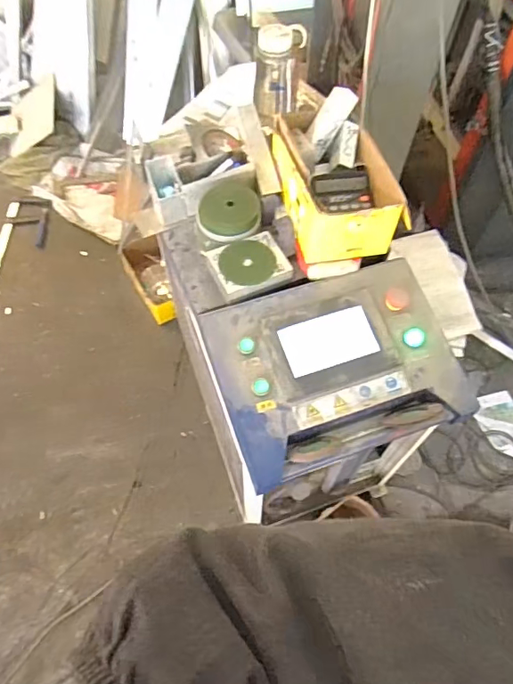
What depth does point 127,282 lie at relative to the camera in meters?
1.67

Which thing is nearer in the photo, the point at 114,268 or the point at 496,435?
the point at 496,435

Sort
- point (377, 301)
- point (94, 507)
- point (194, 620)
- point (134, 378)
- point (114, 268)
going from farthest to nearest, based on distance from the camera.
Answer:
point (114, 268), point (134, 378), point (94, 507), point (377, 301), point (194, 620)

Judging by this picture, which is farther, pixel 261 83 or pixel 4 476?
pixel 4 476

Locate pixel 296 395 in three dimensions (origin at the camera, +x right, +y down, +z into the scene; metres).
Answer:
(0.063, 0.086, 0.796)

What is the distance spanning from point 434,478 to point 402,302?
74.5cm

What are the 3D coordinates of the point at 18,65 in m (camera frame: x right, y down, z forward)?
(-0.917, -1.064, 1.918)

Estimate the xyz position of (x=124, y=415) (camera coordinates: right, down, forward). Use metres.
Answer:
(-0.389, 0.216, 1.464)

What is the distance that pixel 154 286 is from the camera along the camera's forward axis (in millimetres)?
1590

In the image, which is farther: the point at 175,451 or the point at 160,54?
the point at 160,54

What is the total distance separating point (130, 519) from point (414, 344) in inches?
35.99

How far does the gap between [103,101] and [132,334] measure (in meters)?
0.95

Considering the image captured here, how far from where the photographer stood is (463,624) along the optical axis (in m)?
0.17

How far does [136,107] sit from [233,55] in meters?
0.41

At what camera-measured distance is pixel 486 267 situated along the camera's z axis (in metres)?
1.64

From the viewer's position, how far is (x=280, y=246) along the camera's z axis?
0.89 meters

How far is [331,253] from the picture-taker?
868 millimetres

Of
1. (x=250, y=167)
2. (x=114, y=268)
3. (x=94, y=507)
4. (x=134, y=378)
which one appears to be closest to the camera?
(x=250, y=167)

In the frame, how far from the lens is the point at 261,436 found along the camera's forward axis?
76.5 cm

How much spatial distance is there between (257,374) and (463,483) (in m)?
0.89

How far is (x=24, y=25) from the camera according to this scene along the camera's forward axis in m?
1.84

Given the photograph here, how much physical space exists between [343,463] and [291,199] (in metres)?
0.62

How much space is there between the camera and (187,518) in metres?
1.34
